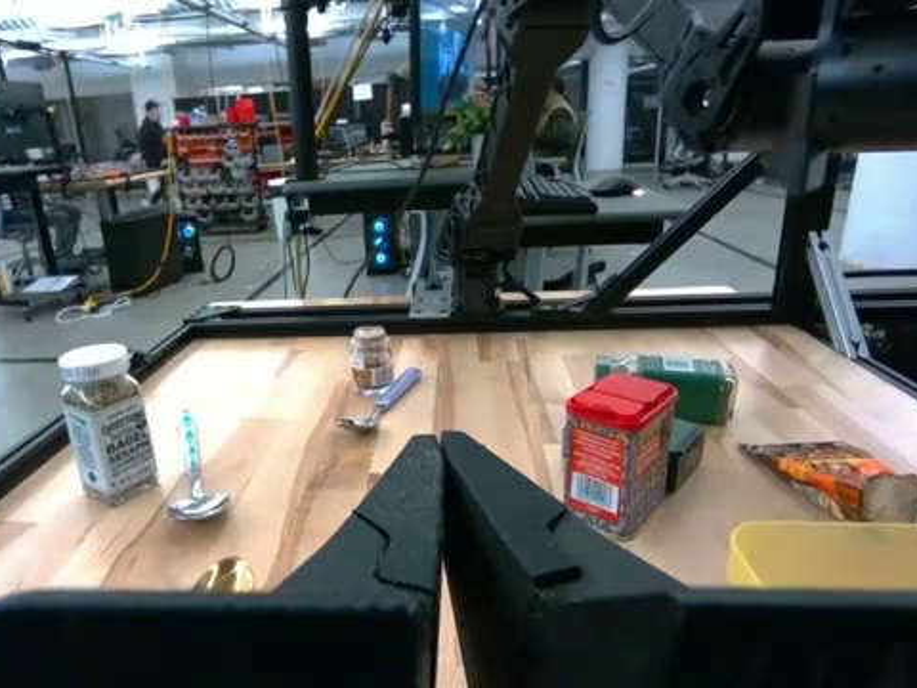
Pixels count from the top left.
How big is the gap between the gripper tips and the red tin located at (618,450)?
a: 88 centimetres
b: 28 centimetres
c: 16 centimetres
d: 49 centimetres
b
